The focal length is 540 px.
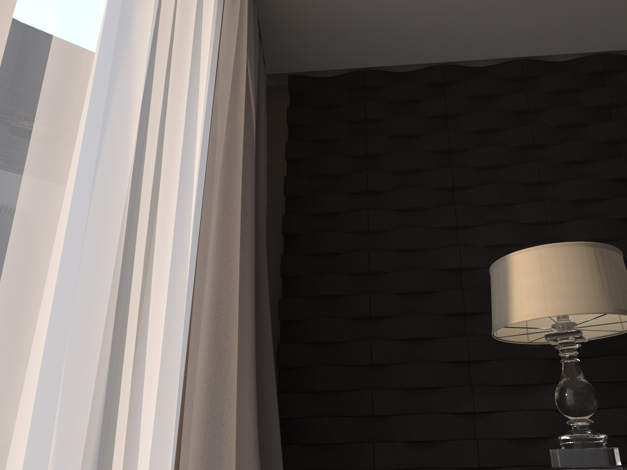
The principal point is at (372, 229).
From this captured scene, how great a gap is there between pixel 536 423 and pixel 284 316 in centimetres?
110

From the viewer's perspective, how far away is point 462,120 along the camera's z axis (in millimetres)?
2654

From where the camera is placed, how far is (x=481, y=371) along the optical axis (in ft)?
7.23

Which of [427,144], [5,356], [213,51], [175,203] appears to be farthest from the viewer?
[427,144]

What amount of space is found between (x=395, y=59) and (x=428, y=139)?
463mm

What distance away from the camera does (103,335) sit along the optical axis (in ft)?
2.41

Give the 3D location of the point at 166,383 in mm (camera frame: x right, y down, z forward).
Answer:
(-470, 350, 1224)

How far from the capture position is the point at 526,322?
6.47ft

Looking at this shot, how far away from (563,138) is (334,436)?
1.71 metres

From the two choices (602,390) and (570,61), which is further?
(570,61)

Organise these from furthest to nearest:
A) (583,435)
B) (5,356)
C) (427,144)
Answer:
1. (427,144)
2. (583,435)
3. (5,356)

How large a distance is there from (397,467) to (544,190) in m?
1.37

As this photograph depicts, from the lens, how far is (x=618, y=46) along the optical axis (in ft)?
8.81

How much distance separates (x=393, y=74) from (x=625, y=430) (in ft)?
6.36

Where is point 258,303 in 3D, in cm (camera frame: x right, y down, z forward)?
(-43, 28, 205)

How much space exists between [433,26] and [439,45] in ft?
0.44

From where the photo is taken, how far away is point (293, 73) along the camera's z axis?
2.92 m

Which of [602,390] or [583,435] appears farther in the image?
[602,390]

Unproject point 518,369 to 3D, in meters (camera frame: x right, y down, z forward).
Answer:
(0.58, 0.56, 2.16)

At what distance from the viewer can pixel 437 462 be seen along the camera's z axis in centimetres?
208

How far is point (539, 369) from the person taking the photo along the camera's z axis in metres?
2.17

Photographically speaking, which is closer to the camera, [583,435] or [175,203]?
[175,203]

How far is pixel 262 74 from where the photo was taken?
2491 millimetres
